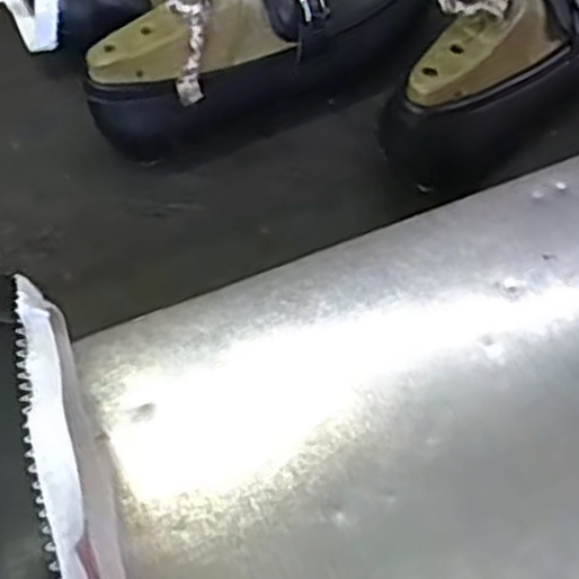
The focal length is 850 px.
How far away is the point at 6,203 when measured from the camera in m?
0.536

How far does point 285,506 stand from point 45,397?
124 mm

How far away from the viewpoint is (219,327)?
444 mm

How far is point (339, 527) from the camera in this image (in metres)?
0.398

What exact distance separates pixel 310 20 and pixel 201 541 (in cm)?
31.2

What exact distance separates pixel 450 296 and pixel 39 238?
0.821ft

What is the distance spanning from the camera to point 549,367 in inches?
16.73

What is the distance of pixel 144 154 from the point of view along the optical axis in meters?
0.543

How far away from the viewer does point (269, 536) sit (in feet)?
1.298

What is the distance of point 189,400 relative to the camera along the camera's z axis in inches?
16.63

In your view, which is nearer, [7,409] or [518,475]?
[7,409]

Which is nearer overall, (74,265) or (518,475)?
(518,475)

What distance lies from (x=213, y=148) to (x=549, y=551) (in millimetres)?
312

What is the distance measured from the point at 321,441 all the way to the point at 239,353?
0.061 metres

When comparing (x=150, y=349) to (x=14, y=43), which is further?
(x=14, y=43)

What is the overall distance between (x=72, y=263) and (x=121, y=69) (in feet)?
0.389

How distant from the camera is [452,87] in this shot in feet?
1.525

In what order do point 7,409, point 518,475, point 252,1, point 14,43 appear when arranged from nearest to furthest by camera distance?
1. point 7,409
2. point 518,475
3. point 252,1
4. point 14,43

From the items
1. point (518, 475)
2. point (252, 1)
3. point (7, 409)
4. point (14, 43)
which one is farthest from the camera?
point (14, 43)

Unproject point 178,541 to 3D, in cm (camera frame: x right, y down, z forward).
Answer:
(-5.0, 11.3, 39.7)

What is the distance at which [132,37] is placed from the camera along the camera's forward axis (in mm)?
493

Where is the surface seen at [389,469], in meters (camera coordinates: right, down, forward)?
(0.047, 0.083, 0.407)

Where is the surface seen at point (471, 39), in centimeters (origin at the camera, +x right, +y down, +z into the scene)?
(10.4, -14.3, 47.3)
